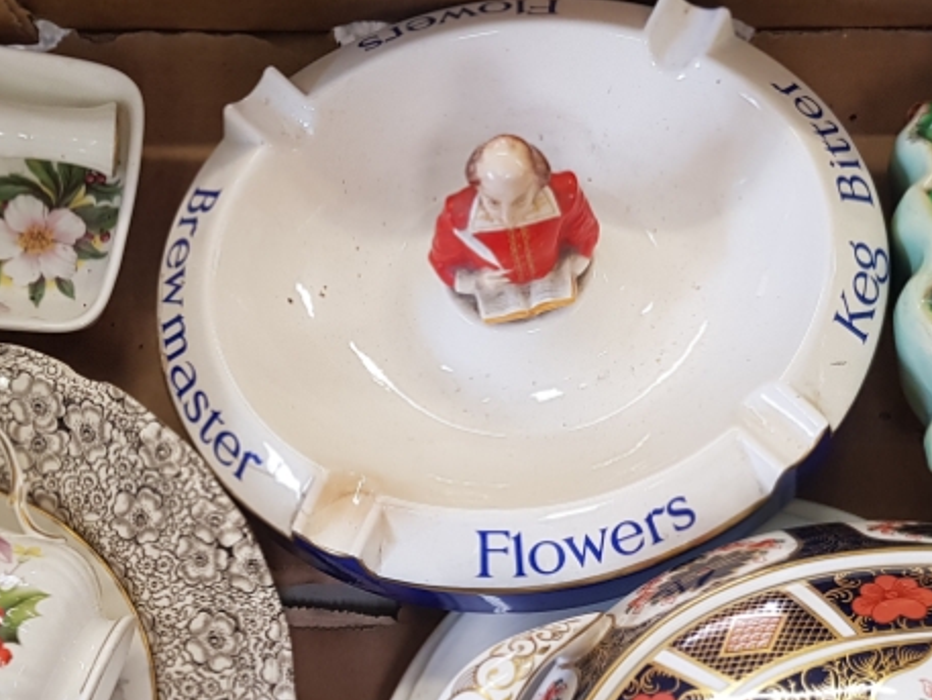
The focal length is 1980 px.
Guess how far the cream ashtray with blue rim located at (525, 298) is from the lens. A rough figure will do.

Maybe 63 cm.

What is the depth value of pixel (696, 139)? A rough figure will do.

Looks like 63 cm.

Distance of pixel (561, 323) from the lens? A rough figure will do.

Roughly 65 cm from the viewpoint.

